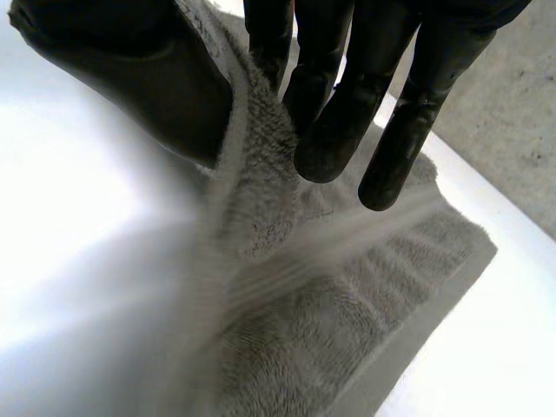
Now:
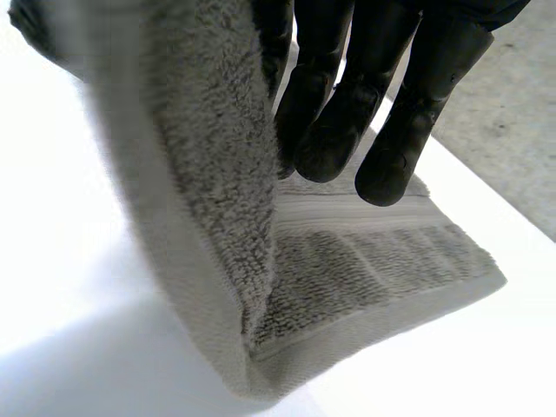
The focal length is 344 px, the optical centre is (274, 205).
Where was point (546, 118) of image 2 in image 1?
out of view
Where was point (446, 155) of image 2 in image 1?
[482, 183]
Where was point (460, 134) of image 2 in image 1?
[496, 162]
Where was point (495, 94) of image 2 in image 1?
[534, 125]
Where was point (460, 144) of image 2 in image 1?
[496, 172]
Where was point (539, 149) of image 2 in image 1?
out of view
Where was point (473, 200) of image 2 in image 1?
[512, 232]
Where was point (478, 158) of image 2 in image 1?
[513, 186]
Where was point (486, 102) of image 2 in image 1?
[524, 133]
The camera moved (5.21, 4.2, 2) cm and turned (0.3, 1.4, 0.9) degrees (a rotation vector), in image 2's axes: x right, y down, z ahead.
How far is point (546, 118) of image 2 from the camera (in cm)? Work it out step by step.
Same point in image 1: out of view, so can't triangulate
Depth: about 49.2 cm
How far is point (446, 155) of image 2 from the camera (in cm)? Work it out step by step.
Same point in image 1: (482, 183)
Lens distortion: small
With the camera's turn undone = (482, 183) rotated by (-0.3, -1.4, -0.9) degrees = (470, 182)
Shift in y = 182 - 155 = 27 px
Pixels from centre = 182 - 205 = -23 px
Depth = (focal length * move down - pixels from centre * move ahead) / shift = (344 * 4.2 - (-23) * 2) / 27 = (1444.8 - (-46)) / 27 = 1490.8 / 27 = 55.2 cm
